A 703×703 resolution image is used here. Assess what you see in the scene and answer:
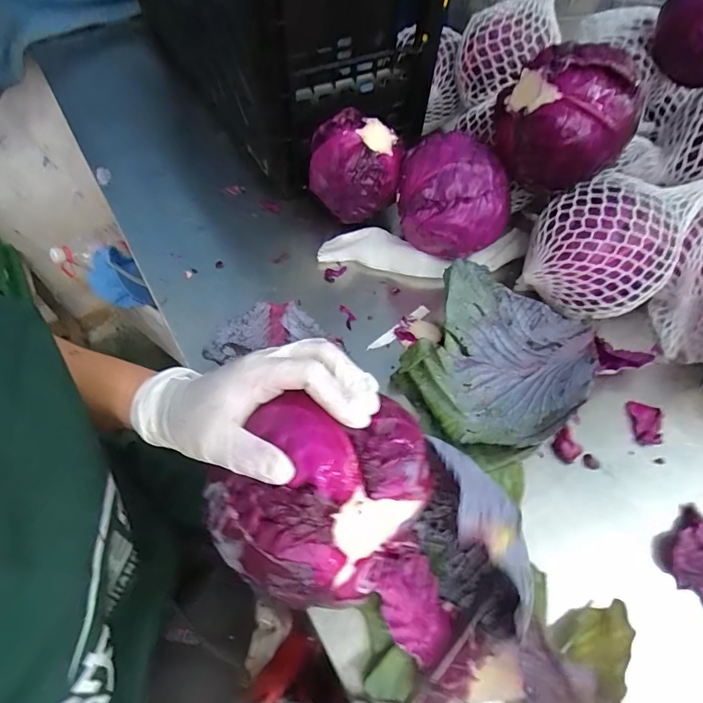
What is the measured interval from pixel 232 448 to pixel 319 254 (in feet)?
1.084

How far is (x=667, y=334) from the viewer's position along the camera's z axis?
0.471 meters

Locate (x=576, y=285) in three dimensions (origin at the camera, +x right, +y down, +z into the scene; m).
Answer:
(0.221, -0.065, 0.426)

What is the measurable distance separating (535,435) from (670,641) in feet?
0.580

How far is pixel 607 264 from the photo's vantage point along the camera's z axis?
1.323 feet

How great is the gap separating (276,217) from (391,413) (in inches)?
15.37

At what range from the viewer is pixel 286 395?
259mm

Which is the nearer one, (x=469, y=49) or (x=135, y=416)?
(x=135, y=416)

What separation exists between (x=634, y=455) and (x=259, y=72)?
0.559 m

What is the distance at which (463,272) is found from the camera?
434 mm

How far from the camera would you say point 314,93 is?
516 mm

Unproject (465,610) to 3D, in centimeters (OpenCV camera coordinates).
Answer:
(8.2, 18.7, 31.3)

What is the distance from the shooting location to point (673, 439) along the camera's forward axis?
41.6cm

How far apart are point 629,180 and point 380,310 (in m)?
0.274

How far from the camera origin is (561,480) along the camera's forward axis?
15.15 inches

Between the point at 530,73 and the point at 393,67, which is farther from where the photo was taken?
the point at 393,67

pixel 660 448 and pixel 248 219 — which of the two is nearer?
pixel 660 448

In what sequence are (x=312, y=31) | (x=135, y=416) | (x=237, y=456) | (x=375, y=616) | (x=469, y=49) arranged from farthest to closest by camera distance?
(x=469, y=49), (x=312, y=31), (x=375, y=616), (x=135, y=416), (x=237, y=456)

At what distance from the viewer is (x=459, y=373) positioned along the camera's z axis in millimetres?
430

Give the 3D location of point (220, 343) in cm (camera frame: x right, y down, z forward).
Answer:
(-12.0, -0.7, 39.6)

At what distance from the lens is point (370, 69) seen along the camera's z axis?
545mm

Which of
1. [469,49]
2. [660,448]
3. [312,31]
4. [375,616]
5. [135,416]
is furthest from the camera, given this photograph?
[469,49]

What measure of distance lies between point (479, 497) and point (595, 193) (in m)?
0.327
